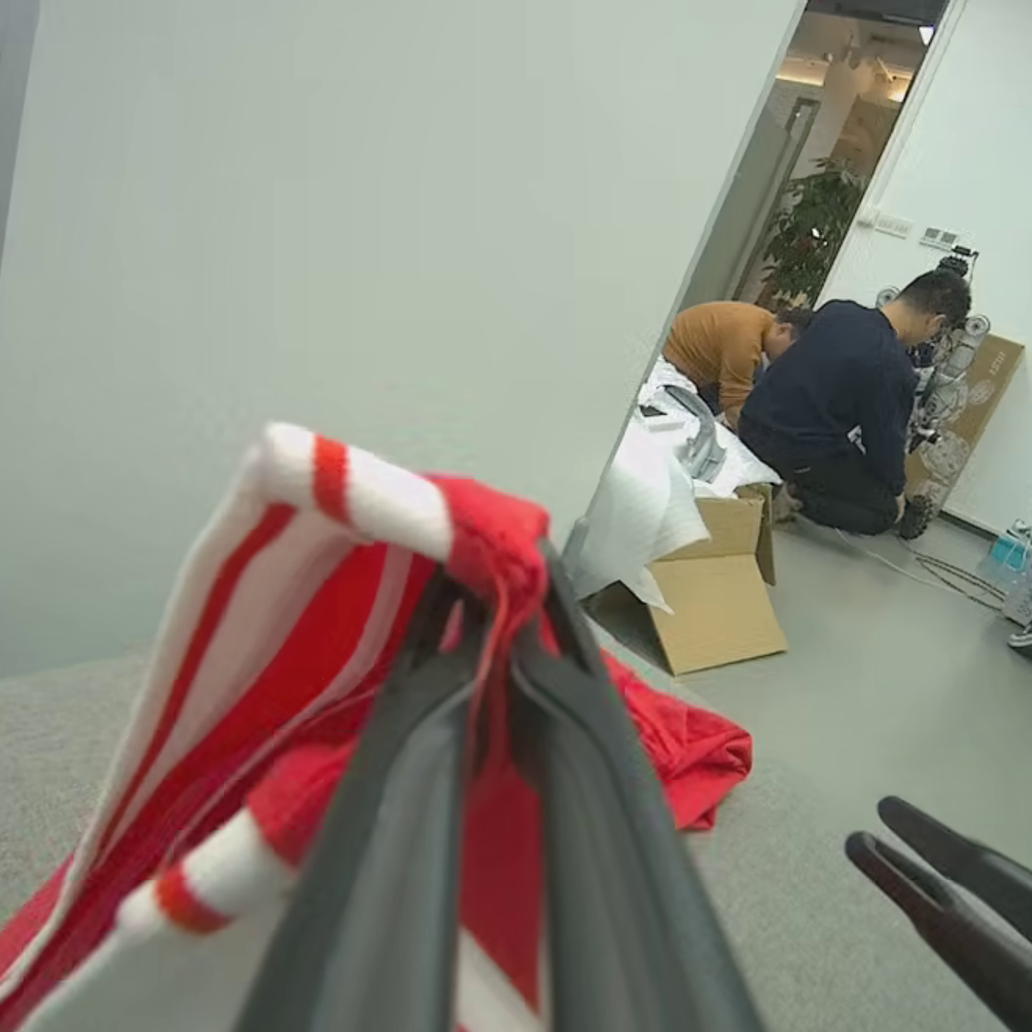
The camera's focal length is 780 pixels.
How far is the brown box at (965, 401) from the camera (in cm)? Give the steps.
Actual span ≈ 70.7 cm
Opposite edges: (915, 495), (999, 338)
Apparent span = √((999 - 915)² + (495 - 338)²) = 178 px
Depth = focal length · actual span / apparent span = 780 · 70.7 / 178 = 309.8 cm
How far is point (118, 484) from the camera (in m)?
0.679
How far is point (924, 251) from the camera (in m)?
3.085
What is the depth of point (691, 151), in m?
0.962
